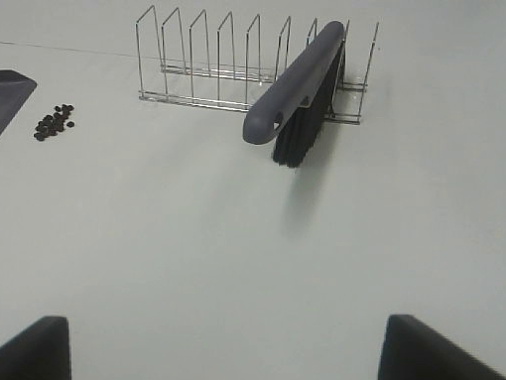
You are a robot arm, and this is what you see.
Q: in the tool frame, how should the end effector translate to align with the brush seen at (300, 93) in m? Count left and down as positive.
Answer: [-0.08, -0.02]
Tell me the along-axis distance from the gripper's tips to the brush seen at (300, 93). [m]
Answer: 0.39
